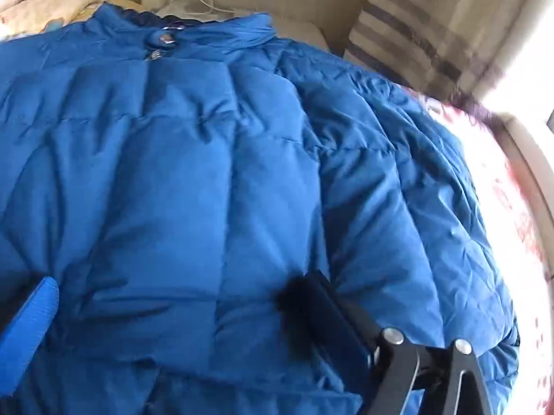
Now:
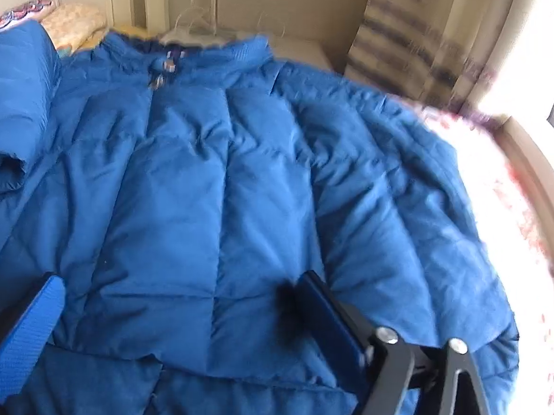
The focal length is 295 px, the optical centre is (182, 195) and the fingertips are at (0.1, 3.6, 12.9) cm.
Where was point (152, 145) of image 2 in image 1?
[149, 127]
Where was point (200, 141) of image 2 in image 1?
[202, 121]
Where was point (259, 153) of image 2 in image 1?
[267, 139]
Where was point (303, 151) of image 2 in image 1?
[310, 138]
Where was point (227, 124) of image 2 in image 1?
[232, 104]
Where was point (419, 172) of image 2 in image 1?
[430, 165]
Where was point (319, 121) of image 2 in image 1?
[328, 106]
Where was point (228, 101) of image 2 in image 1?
[232, 78]
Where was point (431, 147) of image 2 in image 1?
[438, 140]
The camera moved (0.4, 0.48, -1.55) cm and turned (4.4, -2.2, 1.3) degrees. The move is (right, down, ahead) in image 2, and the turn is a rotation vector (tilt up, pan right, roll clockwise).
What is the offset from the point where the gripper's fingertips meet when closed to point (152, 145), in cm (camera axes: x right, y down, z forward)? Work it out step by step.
Same point in image 1: (149, 127)
Lens distortion: small
Without the rotation = (149, 127) rotated by (-4.4, 2.2, -1.3) degrees = (160, 151)
Parallax in x = 160 - 152 = 8 px, too small to triangulate
Depth ≈ 17.2 cm
Right of the camera = (x - centre x) * depth / focal length = (152 - 182) * 17.2 / 295 = -1.7 cm
Down from the camera = (y - centre y) * depth / focal length = (145 - 195) * 17.2 / 295 = -2.9 cm
From the fingertips = (right, down, depth) - fingertips = (-1.7, -2.9, 17.2) - (0.1, 3.6, 12.9) = (-1.8, -6.5, 4.3) cm
Between the fingers? no
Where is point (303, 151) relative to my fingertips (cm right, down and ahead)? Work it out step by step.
Same point in image 1: (310, 138)
Lens distortion: too large to triangulate
Depth ≈ 17.0 cm
Right of the camera ≈ 7.4 cm
Down from the camera ≈ -2.7 cm
From the fingertips = (right, down, depth) - fingertips = (7.4, -2.7, 17.0) - (0.1, 3.6, 12.9) = (7.3, -6.3, 4.1) cm
Between the fingers? no
